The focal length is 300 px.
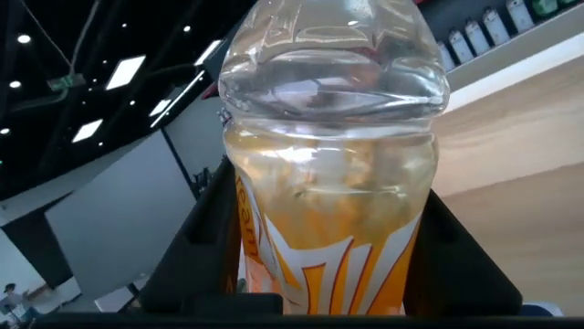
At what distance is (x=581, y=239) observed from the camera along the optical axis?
12.11 inches

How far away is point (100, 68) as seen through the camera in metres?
3.31

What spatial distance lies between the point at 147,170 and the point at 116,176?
96 mm

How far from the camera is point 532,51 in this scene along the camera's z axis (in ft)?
1.00

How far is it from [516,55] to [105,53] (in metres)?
3.78

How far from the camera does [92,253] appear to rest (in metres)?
0.82

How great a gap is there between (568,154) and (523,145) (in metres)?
0.05

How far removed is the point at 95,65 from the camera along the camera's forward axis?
3243 mm

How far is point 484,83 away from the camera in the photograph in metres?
0.33

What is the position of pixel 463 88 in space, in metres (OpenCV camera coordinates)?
(0.198, -0.087, 0.338)

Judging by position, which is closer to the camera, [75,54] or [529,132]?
[529,132]

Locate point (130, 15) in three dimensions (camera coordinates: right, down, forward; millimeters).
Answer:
(-1599, -1502, 2994)

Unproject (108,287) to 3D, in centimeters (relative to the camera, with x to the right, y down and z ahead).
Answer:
(-51.4, 34.7, 84.3)

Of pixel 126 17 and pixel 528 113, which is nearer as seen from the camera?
pixel 528 113

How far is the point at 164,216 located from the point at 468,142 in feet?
2.28

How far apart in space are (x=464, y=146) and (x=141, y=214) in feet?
2.51

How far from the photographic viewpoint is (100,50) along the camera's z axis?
123.50 inches

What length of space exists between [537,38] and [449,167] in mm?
230

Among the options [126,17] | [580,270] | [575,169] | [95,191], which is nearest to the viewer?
[580,270]

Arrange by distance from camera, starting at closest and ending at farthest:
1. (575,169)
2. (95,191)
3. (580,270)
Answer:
(580,270) → (575,169) → (95,191)

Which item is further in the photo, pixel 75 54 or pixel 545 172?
pixel 75 54

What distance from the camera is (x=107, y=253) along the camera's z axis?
829mm

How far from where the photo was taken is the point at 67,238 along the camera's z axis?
2.680 ft
